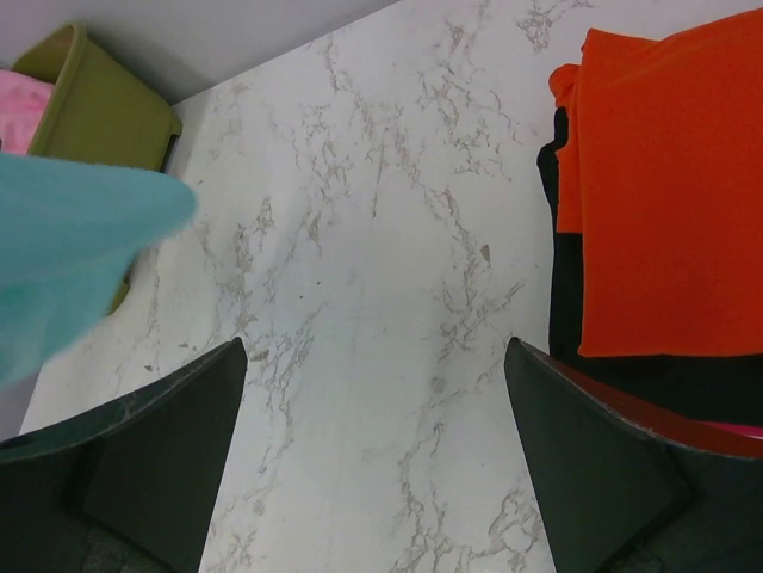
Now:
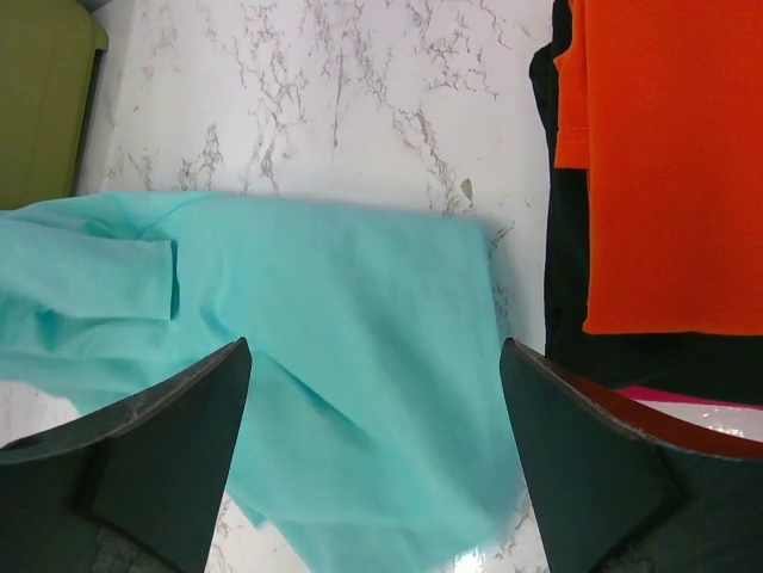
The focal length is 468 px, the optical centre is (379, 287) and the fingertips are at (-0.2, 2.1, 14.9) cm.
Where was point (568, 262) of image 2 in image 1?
[567, 305]
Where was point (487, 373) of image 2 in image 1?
[500, 405]
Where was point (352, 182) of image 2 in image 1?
[387, 245]
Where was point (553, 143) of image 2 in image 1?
[555, 214]
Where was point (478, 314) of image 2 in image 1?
[491, 353]
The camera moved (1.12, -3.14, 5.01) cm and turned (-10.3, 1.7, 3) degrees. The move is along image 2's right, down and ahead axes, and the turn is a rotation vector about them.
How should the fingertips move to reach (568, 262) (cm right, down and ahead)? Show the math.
Match in image 1: (567, 305)
Lens distortion: small
Without the rotation = (567, 305) rotated by (10.3, -1.7, -3) degrees = (551, 211)
Disparity in y = 211 - 262 = -51 px
Pixels from centre = 211 - 287 = -76 px
Depth = (focal length · move down - pixels from centre · move ahead) / disparity = (468 · (-3.14) - (-76) · 5.01) / (-51) = (-1469.52 - (-380.76)) / (-51) = -1088.76 / (-51) = 21.3 cm
Right of the camera = (x - centre x) · depth / focal length = (568 - 379) · 21.3 / 468 = 8.6 cm
Down from the camera = (y - centre y) · depth / focal length = (262 - 287) · 21.3 / 468 = -1.1 cm
Offset = (right, down, depth) - fingertips = (8.6, -1.1, 21.3) - (-0.2, 2.1, 14.9) = (8.8, -3.2, 6.4) cm
Would closing now pinch that exact spot? no
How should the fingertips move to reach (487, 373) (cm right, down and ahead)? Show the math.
Match in image 1: (500, 405)
Lens distortion: small
Without the rotation = (500, 405) rotated by (10.3, -1.7, -3) degrees = (486, 312)
Disparity in y = 312 - 373 = -61 px
Pixels from centre = 312 - 287 = 25 px
Depth = (focal length · move down - pixels from centre · move ahead) / disparity = (468 · (-3.14) - 25 · 5.01) / (-61) = (-1469.52 - 125.25) / (-61) = -1594.77 / (-61) = 26.1 cm
Right of the camera = (x - centre x) · depth / focal length = (487 - 379) · 26.1 / 468 = 6.0 cm
Down from the camera = (y - centre y) · depth / focal length = (373 - 287) · 26.1 / 468 = 4.8 cm
Offset = (right, down, depth) - fingertips = (6.0, 4.8, 26.1) - (-0.2, 2.1, 14.9) = (6.2, 2.7, 11.2) cm
Would closing now pinch that exact spot? no
